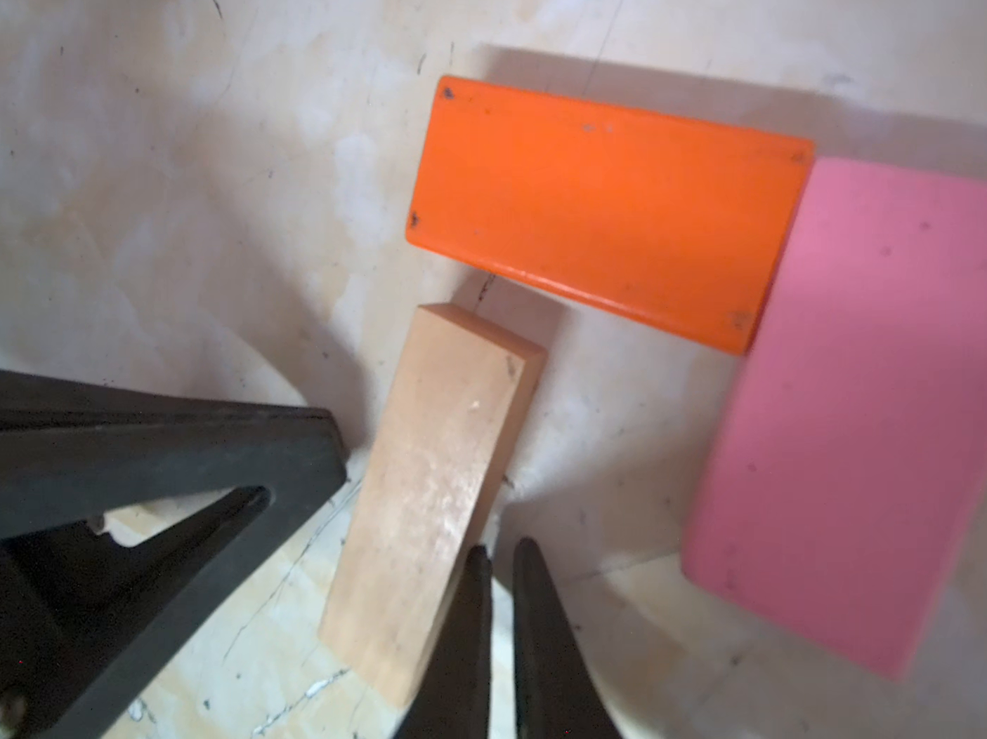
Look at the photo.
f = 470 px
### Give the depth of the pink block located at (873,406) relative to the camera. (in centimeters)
6.1

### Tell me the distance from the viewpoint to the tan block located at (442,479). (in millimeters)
89

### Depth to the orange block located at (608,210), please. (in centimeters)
7.3

